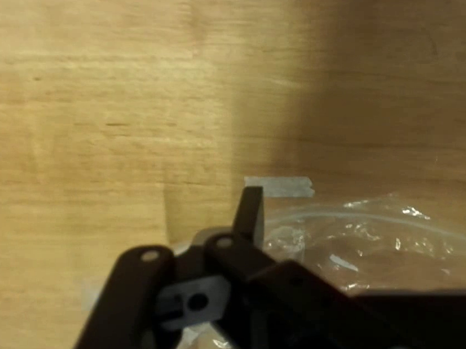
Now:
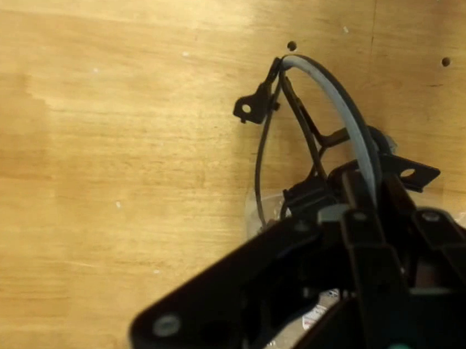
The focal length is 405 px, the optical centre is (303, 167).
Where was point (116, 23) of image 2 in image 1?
out of view
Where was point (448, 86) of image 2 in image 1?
out of view
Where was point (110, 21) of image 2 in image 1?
out of view
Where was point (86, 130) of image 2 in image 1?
out of view
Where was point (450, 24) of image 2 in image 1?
out of view
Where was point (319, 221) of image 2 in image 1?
on the gripper
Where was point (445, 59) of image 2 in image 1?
out of view
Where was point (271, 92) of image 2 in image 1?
moved
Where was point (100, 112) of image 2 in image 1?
out of view
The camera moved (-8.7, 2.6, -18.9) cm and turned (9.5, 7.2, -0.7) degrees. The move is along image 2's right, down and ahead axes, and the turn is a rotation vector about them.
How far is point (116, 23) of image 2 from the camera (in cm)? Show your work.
In image 1: out of view, so can't triangulate
Depth ≈ 38.9 cm
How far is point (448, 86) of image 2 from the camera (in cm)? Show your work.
In image 1: out of view, so can't triangulate
Depth ≈ 42.2 cm
